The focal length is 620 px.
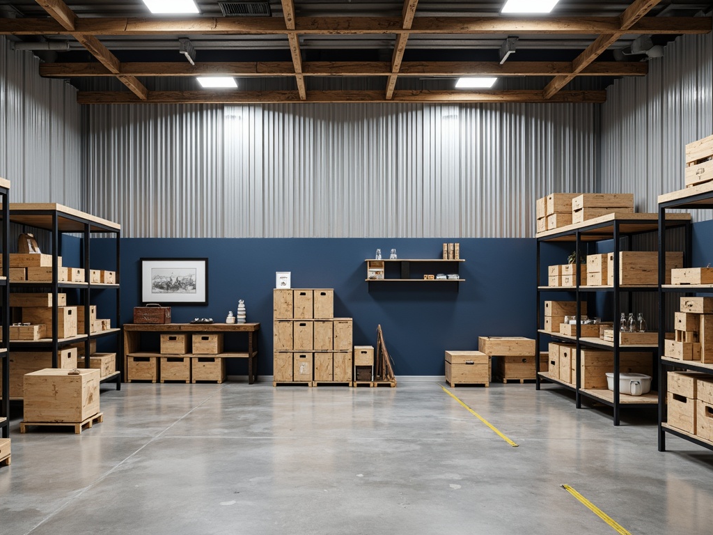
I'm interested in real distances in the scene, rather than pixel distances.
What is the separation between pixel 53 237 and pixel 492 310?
7493 mm

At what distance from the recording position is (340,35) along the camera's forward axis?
9564mm

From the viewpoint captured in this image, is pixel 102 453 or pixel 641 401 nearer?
pixel 102 453

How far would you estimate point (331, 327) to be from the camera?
34.3 feet

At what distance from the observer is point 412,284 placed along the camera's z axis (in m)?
11.3

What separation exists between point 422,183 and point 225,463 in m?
7.21

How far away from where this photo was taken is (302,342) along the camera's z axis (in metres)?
10.5

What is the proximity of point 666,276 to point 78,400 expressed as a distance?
7176 millimetres

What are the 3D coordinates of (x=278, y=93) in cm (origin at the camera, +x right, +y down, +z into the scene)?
(-138, -305, 1079)

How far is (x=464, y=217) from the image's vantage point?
456 inches

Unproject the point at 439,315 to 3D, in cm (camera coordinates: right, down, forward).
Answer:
(149, 86, 1134)

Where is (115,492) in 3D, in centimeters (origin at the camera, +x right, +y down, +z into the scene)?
(-192, 178, 481)

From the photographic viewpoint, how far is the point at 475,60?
10.7 meters

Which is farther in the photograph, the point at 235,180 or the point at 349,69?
the point at 235,180

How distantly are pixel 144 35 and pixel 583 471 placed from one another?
26.1 ft

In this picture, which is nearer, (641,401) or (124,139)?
(641,401)

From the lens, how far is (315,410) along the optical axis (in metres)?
8.31

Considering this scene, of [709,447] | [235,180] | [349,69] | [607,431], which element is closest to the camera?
[709,447]

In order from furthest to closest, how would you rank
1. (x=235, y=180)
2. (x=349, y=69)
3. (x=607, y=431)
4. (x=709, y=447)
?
(x=235, y=180), (x=349, y=69), (x=607, y=431), (x=709, y=447)

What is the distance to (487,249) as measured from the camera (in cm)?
1146

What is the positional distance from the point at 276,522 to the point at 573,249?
887cm

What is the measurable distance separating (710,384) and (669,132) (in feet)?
15.4

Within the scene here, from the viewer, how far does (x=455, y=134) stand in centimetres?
1167
